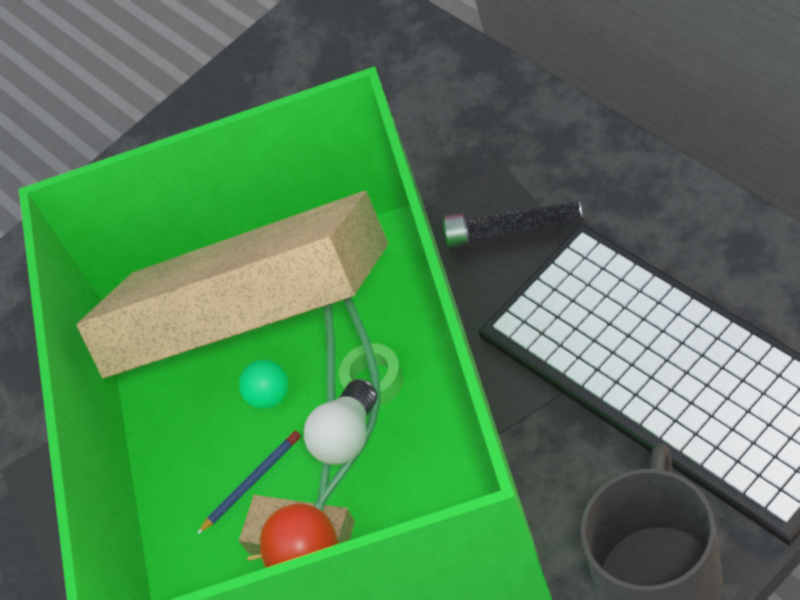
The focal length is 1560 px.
Question: What's the distance from my viewpoint to the ball at 263,384, in feet? Digits only.
Answer: 4.1

Question: please estimate depth for the mug at 652,537
Give it in feet. Digits only.
Answer: 3.7

Question: From where this photo was taken, how far away is the pen at 251,480, in feet? Digits only.
Answer: 4.0

Question: How far back from the lens is point 596,543, in feet? Digits only.
Answer: 3.6

Question: how far away is the mug at 652,537 from the keyboard at 664,372
Give it in feet. Digits only.
Answer: 0.4

Question: How far is point 771,63 away from the ball at 263,384, in feet? Digits only.
Answer: 1.8

